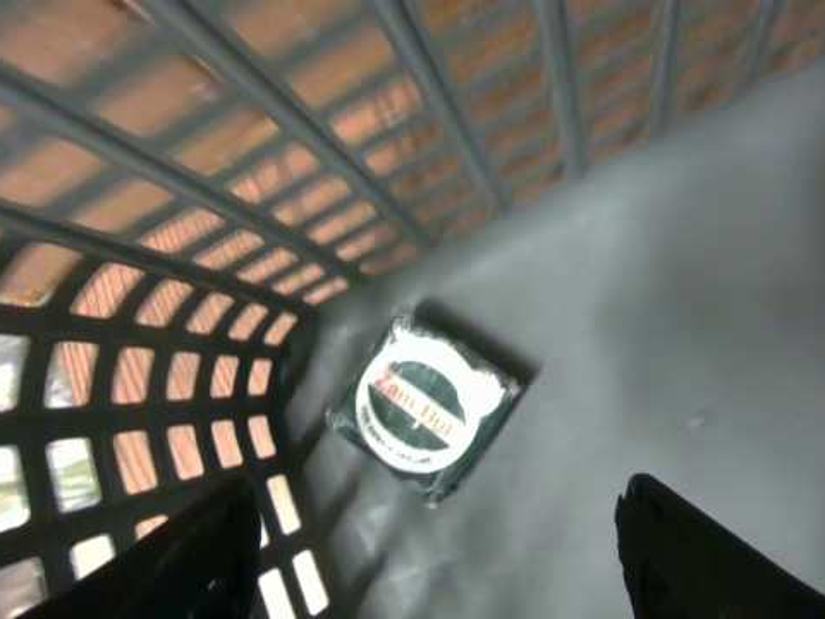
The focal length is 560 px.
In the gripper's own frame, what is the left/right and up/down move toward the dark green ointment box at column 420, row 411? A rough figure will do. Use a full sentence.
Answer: The sideways and vertical offset from the gripper's axis to the dark green ointment box at column 420, row 411 is 1 centimeter to the left and 7 centimeters down.
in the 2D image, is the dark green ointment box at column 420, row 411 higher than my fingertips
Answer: Yes.
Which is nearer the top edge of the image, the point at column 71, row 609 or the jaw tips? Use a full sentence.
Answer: The jaw tips are nearer the top of the image than the point at column 71, row 609.
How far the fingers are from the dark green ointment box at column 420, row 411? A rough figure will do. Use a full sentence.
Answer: The gap between the jaw tips and the dark green ointment box is about 15 centimeters.
